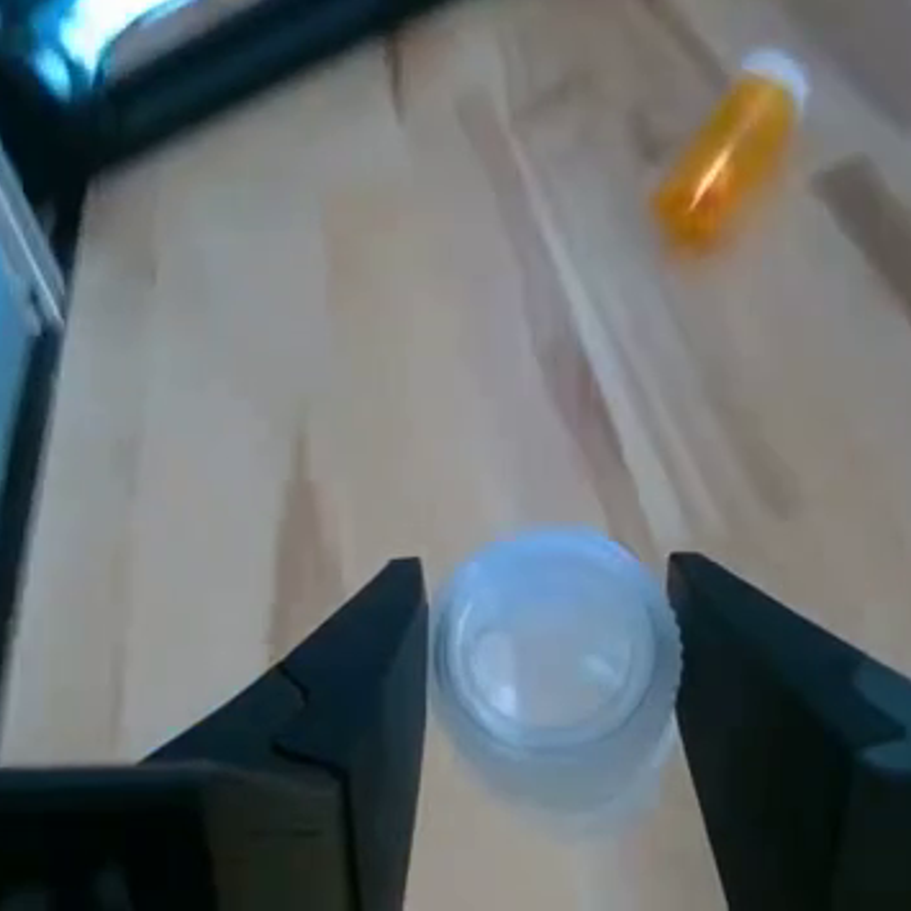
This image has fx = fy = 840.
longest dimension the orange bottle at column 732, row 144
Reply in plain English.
It comes to about 0.07 meters.
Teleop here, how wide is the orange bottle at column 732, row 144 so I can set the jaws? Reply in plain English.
Maybe 0.03 meters.
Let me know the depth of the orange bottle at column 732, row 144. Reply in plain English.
I'd say 0.27 meters.
